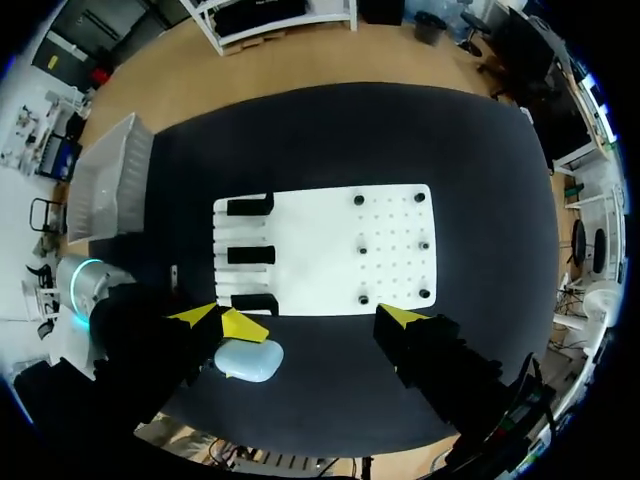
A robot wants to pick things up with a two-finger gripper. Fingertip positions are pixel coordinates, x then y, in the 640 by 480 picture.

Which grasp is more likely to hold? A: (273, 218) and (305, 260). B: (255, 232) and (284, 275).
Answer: B

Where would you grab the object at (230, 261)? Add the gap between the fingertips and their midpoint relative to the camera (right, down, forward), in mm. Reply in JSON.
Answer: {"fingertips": [[255, 239], [257, 271]], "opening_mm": 41, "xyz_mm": [-63, 27, 260]}

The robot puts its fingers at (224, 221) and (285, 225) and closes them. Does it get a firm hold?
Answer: No

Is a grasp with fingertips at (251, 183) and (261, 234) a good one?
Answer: Yes

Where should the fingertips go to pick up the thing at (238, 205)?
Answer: [[254, 192], [255, 225]]

